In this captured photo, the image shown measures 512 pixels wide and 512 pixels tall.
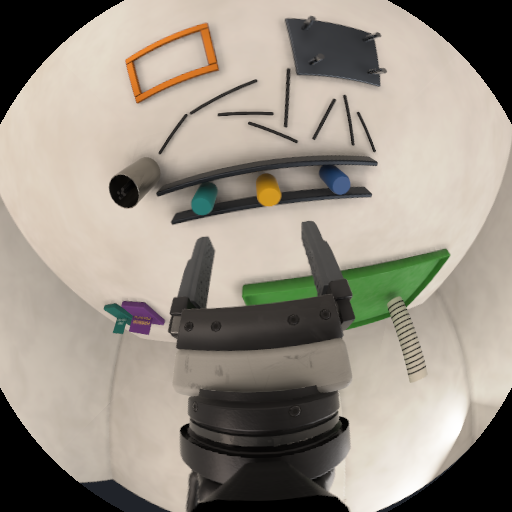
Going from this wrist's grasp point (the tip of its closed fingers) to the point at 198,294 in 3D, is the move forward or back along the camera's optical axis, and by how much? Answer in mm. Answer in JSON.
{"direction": "back", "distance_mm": 33}

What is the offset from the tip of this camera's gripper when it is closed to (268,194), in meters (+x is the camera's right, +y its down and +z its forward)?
(0.020, -0.083, 0.132)

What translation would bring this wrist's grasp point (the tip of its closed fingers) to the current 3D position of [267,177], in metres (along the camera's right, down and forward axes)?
(0.020, -0.121, 0.149)

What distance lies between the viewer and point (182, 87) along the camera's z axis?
0.538ft

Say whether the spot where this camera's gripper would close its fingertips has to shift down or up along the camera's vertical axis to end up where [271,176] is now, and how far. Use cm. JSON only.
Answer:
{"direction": "up", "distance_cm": 12.7}

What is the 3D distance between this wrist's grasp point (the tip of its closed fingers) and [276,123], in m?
0.227

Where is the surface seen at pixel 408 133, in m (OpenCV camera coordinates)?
(0.321, -0.258, 0.195)

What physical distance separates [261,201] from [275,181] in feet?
0.155

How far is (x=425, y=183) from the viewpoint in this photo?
27.2cm

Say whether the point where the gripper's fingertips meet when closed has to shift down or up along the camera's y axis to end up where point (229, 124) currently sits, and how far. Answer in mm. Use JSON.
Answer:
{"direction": "up", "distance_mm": 200}

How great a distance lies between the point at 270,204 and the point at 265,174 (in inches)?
2.55

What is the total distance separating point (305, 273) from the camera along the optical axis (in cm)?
51.9

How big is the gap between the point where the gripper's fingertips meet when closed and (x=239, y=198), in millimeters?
228

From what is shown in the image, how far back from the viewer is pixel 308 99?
0.623 feet

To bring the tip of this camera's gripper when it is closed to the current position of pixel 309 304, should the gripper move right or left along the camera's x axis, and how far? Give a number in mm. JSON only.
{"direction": "right", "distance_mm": 22}

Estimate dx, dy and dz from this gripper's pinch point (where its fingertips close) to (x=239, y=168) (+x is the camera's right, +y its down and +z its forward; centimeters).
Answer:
(-2.7, -12.9, 13.0)

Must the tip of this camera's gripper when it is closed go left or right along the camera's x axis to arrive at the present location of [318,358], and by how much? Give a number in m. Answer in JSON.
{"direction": "right", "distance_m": 0.022}

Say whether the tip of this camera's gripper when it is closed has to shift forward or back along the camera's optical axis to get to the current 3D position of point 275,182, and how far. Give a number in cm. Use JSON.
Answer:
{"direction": "forward", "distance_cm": 14.4}

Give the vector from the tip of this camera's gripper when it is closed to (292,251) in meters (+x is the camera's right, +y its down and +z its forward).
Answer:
(0.096, 0.003, 0.317)

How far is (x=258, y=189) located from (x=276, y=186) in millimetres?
29
